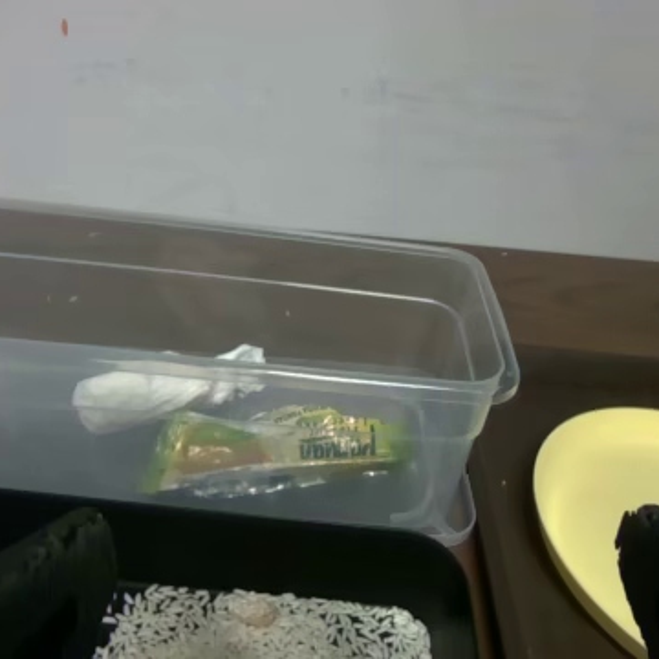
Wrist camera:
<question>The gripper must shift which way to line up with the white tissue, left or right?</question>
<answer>left</answer>
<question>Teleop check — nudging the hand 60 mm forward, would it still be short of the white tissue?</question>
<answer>Yep</answer>
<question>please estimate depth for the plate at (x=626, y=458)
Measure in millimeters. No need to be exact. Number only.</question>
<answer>359</answer>
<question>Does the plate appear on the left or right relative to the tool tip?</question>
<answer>right</answer>
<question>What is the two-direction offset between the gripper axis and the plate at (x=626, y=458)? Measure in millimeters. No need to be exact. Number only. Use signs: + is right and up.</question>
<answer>159, -156</answer>
